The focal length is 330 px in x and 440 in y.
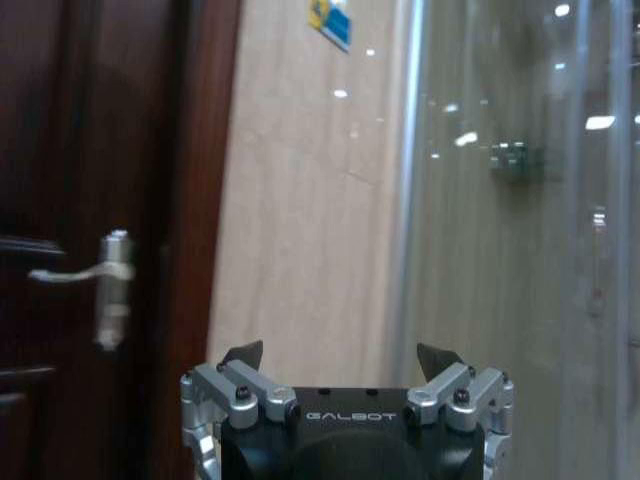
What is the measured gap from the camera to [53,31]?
0.474 meters

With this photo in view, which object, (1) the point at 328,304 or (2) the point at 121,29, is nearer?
(2) the point at 121,29

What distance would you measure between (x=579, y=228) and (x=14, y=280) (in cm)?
91.0

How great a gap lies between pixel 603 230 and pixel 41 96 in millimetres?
919

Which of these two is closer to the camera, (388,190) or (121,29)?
(121,29)

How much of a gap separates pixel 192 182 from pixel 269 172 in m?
0.148

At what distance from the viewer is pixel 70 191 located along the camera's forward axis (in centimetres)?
48.5

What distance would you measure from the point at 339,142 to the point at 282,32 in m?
0.204

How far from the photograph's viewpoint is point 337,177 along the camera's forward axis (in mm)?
720

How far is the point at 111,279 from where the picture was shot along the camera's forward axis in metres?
0.503

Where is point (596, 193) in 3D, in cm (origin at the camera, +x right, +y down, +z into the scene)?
(49.3, -7.0, 58.8)

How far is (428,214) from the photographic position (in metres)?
0.833

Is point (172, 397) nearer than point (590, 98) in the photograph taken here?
Yes

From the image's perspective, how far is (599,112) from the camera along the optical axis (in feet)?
1.971

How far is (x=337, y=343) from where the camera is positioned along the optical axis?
720mm

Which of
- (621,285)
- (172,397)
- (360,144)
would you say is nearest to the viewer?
(172,397)

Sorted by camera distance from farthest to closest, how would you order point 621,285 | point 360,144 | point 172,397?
point 360,144, point 621,285, point 172,397

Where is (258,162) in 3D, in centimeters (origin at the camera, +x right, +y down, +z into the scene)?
(-12.1, -11.1, 58.8)

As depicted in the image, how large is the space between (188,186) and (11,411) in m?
0.330

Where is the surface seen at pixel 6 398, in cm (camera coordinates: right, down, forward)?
(-43.5, 15.7, 44.3)

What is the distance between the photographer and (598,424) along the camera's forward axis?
1.851 feet

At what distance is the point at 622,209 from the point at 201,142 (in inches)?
28.35

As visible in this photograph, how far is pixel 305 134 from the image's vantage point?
659 millimetres
